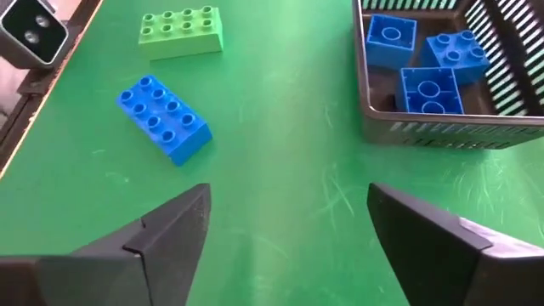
Input: If a wiper moved leftward across the whole photo, which would it pass later, the blue block seen at column 171, row 123 or the blue brick seen at column 454, row 51?
Output: The blue block.
Input: Suppose the camera were aimed squarely at the blue block seen at column 171, row 123. Which way, right or left, should it pan to center the blue brick seen at column 454, row 51?
Output: Right.
Input: If a printer prints this photo starting from its bottom edge, which of the blue brick seen at column 454, row 51 or the blue block seen at column 171, row 123 gets printed first?
Output: The blue block.
